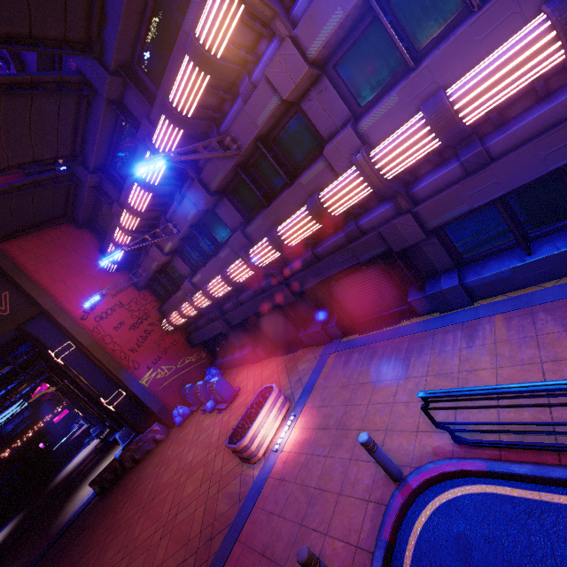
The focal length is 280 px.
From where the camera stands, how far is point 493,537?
3.83 m

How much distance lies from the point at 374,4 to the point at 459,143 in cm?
313

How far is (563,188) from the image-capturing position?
19.4 feet

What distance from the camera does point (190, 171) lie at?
9.73 m

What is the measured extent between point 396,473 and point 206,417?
10.5 metres

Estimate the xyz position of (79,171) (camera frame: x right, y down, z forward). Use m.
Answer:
(-9.13, -5.01, 12.68)

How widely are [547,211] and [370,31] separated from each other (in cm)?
546

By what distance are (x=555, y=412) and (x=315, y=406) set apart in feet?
18.0

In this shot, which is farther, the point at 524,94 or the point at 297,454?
the point at 297,454

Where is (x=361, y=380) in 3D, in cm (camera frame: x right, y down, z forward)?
(221, 273, 798)

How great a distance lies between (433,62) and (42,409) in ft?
184

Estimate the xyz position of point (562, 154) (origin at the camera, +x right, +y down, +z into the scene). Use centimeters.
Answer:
(504, -233, 512)

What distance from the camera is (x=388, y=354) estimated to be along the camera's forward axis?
810cm

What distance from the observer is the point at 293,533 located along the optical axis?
562cm

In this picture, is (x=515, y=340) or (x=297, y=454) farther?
(x=297, y=454)

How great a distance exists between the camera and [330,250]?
29.7 ft

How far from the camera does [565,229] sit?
612 centimetres

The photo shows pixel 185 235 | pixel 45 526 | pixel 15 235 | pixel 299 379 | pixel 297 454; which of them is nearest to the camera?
pixel 297 454

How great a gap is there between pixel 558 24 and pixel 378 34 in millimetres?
3144

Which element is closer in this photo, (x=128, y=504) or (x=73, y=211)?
(x=128, y=504)

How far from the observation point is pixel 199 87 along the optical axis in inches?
289

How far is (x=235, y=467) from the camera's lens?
8695 mm

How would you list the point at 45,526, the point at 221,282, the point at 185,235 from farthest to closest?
the point at 45,526 → the point at 185,235 → the point at 221,282
